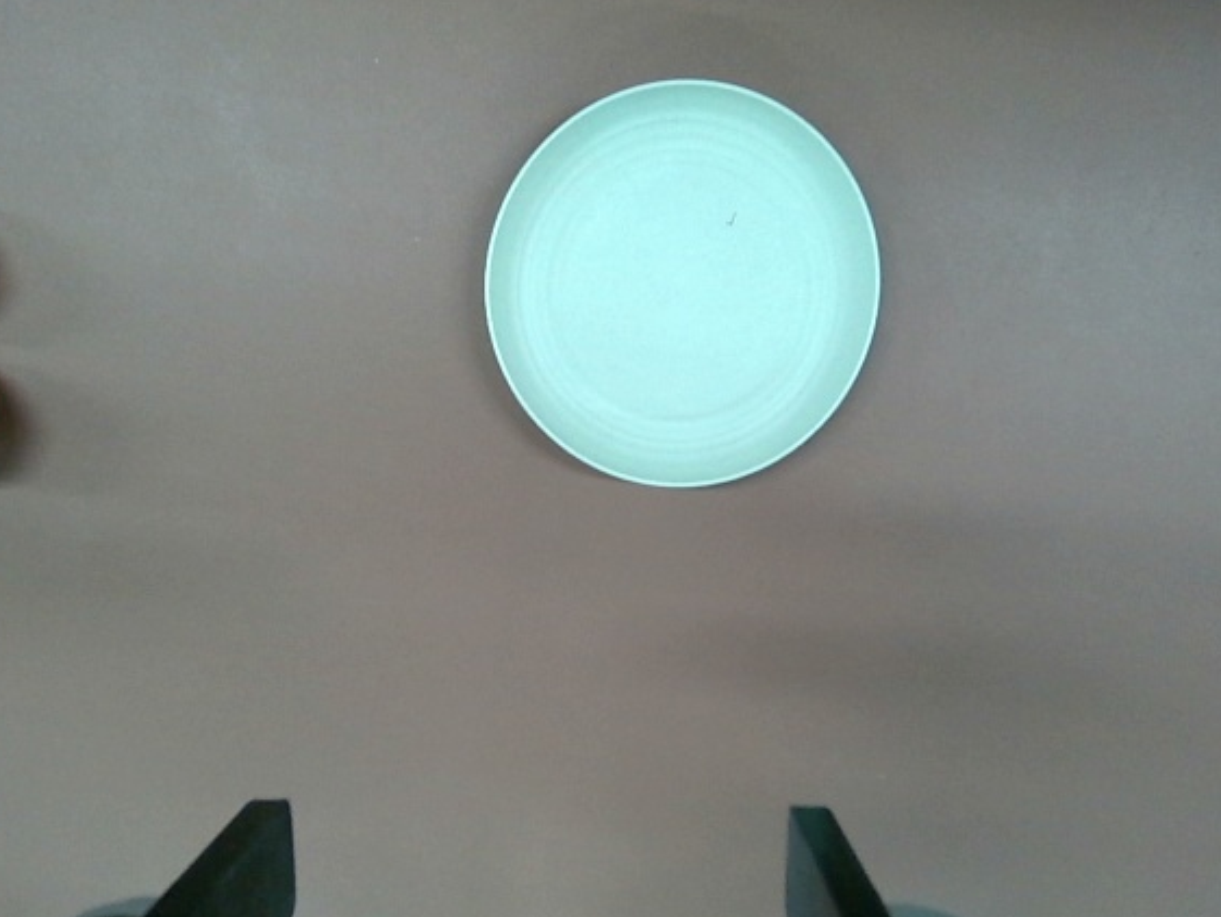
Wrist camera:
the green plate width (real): 9.0 inches
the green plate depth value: 19.6 inches
